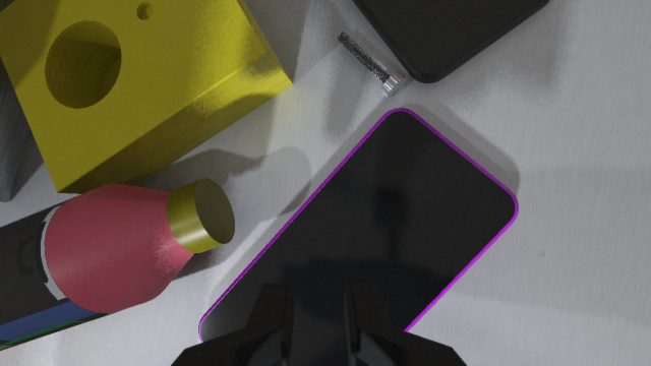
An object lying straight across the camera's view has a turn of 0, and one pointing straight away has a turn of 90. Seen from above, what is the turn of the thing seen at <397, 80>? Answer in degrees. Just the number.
47
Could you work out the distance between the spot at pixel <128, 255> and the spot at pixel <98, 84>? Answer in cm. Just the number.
11.1
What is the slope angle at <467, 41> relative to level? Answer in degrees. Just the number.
0
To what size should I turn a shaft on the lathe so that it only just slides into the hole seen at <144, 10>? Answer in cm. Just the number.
0.8
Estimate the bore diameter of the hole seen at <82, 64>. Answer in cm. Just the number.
4.2
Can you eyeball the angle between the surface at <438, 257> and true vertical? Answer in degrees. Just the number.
90
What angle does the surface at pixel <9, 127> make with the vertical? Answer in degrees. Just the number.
0
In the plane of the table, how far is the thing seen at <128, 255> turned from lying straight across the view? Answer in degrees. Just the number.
19
